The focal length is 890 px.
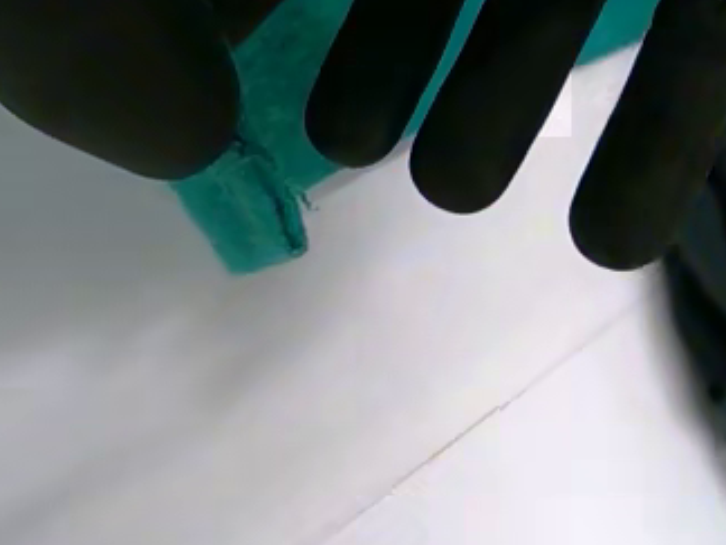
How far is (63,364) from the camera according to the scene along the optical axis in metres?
0.216

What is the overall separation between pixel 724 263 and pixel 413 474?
162mm

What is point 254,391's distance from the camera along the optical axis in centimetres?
25.0

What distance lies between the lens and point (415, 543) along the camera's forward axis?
28.4 cm

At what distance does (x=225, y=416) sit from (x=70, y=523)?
0.048m

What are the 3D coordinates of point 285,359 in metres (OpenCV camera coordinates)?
(-0.022, 0.025, 0.257)

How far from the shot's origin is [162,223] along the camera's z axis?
0.777ft

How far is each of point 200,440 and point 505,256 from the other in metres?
0.135

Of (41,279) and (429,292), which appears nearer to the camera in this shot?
(41,279)

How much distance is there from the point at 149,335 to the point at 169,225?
3.0cm

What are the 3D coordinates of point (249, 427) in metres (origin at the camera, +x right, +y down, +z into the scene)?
(-0.032, 0.043, 0.249)

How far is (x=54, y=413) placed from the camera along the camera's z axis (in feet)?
0.705

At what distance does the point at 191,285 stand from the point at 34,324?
44mm

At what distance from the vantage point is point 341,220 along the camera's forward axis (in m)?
0.275

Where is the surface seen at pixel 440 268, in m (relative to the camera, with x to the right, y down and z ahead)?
(0.026, -0.002, 0.300)

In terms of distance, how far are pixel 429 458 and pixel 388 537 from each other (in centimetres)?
2.8

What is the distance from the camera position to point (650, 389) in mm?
363

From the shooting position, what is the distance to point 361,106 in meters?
0.134

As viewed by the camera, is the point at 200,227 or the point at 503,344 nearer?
the point at 200,227

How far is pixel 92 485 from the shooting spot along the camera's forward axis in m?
0.221
